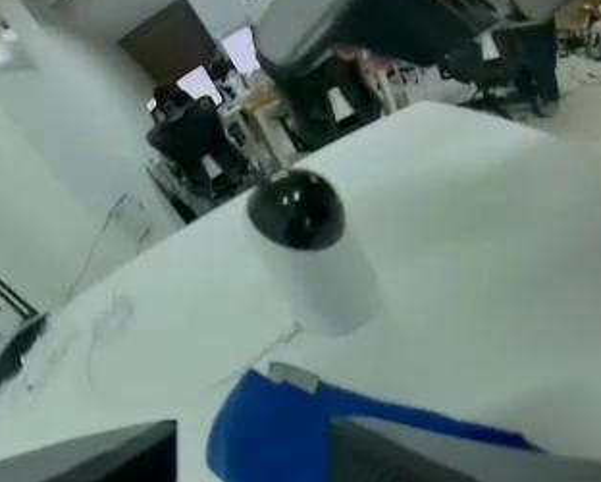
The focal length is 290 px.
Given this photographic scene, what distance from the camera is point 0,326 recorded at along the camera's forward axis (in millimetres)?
407

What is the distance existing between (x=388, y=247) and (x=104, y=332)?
39.8 centimetres

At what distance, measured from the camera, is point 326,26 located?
0.408 ft

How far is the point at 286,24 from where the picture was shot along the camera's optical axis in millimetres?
127

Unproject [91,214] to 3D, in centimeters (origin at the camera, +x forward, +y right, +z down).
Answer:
(96.8, -80.8, -12.5)

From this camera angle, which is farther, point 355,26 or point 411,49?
point 411,49

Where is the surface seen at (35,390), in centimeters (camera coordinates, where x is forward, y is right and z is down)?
(30.8, -41.6, 23.2)

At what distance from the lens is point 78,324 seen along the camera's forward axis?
42.4 cm

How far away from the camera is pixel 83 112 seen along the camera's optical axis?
1278mm

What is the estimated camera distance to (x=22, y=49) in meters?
0.91

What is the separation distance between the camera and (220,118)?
1874 millimetres

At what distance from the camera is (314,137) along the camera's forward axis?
1578mm

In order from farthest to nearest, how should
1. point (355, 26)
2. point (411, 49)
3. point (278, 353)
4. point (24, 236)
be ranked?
point (24, 236), point (278, 353), point (411, 49), point (355, 26)

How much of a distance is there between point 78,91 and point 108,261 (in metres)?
1.15

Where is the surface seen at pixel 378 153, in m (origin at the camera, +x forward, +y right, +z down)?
(0.428, 0.114, -0.127)

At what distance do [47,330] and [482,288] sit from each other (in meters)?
0.76

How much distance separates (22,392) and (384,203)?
636 mm

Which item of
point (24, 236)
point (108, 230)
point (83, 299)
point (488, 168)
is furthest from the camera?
point (108, 230)

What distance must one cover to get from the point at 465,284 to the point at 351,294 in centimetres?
8.4

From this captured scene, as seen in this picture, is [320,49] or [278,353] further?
[278,353]

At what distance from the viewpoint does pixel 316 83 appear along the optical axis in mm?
1419

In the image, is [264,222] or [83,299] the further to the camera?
[83,299]

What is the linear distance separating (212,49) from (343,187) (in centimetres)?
498.7
